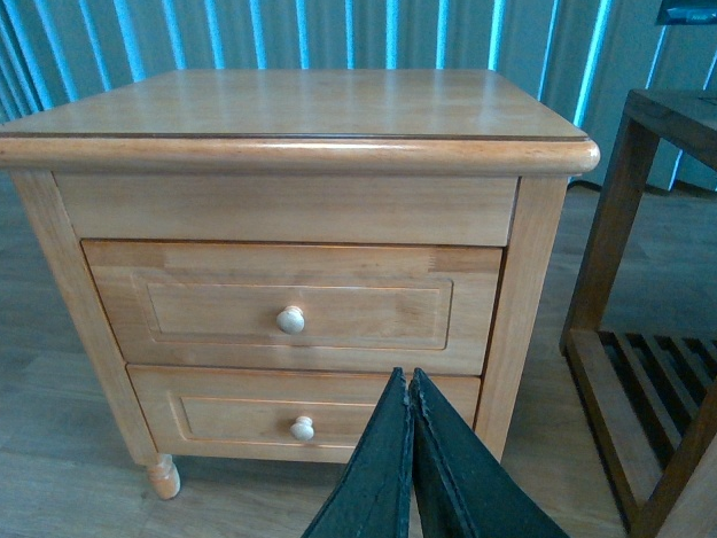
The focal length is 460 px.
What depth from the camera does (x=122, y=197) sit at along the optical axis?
0.378 metres

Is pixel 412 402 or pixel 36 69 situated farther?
pixel 36 69

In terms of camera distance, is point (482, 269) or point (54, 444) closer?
point (482, 269)

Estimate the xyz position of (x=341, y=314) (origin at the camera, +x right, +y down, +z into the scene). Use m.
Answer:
(-0.016, 0.042, 0.422)

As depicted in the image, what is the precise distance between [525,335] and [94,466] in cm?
63.8

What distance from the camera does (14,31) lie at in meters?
1.516

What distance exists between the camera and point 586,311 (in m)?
0.800

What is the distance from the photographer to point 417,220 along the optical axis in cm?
37.1

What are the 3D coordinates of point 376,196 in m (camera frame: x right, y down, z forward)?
(0.014, -0.057, 0.362)

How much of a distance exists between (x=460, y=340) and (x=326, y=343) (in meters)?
0.128

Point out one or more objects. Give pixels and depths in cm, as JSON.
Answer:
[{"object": "dark wooden slatted shelf", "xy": [652, 341], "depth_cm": 79.5}, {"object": "round pale knob", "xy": [291, 320], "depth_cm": 40.9}]

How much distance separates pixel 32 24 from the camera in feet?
4.959

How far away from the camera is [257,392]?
0.485 metres

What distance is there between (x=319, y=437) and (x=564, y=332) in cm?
54.5

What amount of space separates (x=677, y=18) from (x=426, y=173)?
28.2 centimetres

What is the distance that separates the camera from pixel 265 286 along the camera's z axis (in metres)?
0.410

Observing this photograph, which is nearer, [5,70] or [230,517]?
[230,517]

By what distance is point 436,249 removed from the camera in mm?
385
